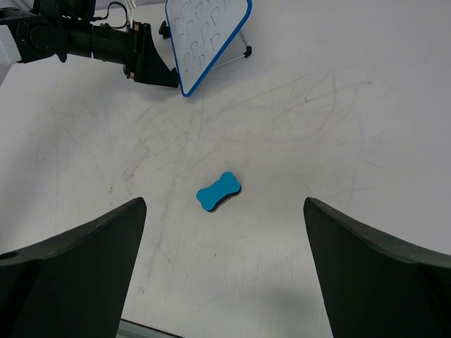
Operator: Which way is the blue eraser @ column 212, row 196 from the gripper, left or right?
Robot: Hmm, left.
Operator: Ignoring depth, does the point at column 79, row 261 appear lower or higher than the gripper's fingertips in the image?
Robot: The point at column 79, row 261 is lower in the image.
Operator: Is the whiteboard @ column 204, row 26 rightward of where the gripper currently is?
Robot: No
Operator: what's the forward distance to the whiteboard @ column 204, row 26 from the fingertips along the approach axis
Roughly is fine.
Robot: Around 43 cm to go.
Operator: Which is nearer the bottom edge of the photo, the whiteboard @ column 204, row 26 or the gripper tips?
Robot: The gripper tips are nearer the bottom of the photo than the whiteboard @ column 204, row 26.
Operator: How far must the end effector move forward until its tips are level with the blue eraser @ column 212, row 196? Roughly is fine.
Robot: 17 cm.
